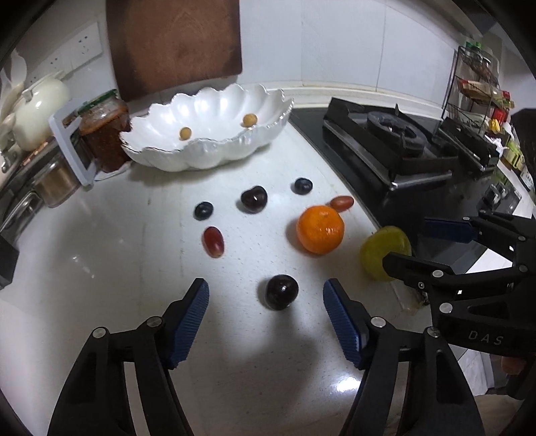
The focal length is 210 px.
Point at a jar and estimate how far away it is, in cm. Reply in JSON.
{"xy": [105, 115], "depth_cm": 22.4}
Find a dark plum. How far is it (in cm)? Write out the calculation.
Pixel: (281, 288)
Opposite edges: (267, 304), (293, 278)
Size in the image = sqrt((293 - 267)^2 + (304 - 278)^2) = 37 px
Real size ≈ 2.8 cm
Distance from the camera = focal length * real size / size in the image = 210 * 2.8 / 37 = 15.9 cm
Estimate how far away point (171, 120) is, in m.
0.34
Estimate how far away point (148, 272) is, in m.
0.18
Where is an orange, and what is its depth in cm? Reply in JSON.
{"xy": [319, 227], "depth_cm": 16.9}
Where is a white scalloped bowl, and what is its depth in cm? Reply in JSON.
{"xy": [213, 114], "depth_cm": 37.7}
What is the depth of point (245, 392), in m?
0.12
